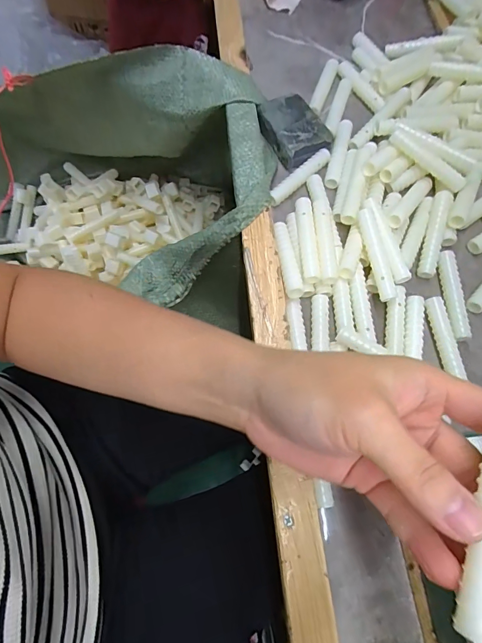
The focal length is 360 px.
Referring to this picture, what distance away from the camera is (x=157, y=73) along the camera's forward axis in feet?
1.248

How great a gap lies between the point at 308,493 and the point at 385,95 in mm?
395

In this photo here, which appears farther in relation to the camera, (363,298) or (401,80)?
(401,80)

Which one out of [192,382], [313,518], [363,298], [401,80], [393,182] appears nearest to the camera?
[192,382]

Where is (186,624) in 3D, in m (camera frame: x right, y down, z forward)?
(-0.054, 0.300, 0.359)

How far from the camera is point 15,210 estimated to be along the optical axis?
1.955ft

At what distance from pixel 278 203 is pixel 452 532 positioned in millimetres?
285

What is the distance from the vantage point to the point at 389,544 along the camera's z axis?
251mm

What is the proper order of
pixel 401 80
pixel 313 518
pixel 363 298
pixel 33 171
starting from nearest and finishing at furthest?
pixel 313 518 → pixel 363 298 → pixel 401 80 → pixel 33 171

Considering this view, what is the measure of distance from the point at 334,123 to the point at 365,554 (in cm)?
38.4

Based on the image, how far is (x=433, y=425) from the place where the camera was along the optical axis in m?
0.171

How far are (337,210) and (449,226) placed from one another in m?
0.098

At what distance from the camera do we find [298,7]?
1.464 ft

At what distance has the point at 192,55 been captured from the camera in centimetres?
35.7

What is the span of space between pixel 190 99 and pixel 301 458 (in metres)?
0.362

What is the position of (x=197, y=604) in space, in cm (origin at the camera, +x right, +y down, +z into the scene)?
(-4.4, 29.1, 37.1)

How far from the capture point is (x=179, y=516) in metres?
0.420

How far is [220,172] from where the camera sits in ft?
2.297

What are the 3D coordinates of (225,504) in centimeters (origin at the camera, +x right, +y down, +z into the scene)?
(-1.9, 21.9, 43.2)

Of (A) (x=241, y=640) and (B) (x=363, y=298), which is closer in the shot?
(B) (x=363, y=298)

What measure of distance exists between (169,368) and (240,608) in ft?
1.031

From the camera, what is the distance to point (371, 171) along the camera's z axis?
32.1cm
